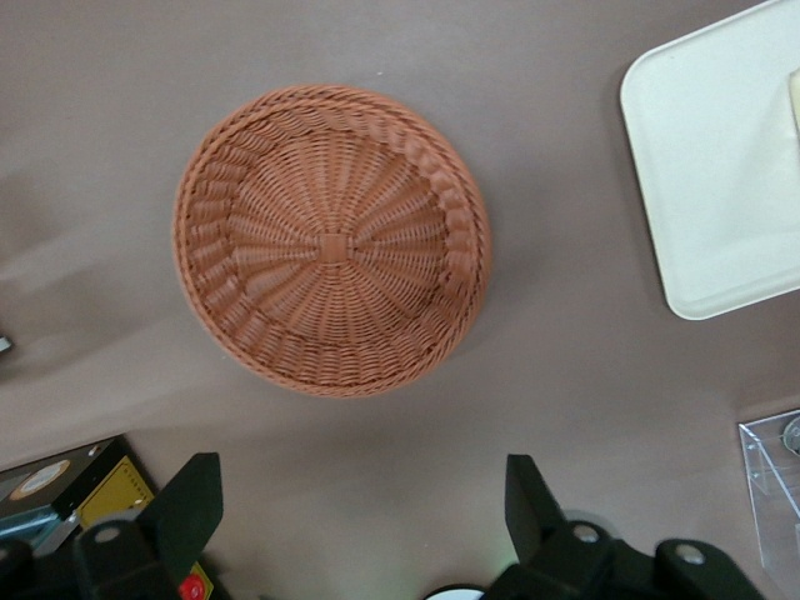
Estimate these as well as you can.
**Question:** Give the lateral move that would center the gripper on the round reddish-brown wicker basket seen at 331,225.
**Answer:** 56 millimetres left

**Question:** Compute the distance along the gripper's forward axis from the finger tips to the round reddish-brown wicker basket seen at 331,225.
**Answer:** Approximately 329 millimetres

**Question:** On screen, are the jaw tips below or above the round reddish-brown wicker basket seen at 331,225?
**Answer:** Below

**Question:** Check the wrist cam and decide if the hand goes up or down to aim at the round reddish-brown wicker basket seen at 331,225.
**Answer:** Up

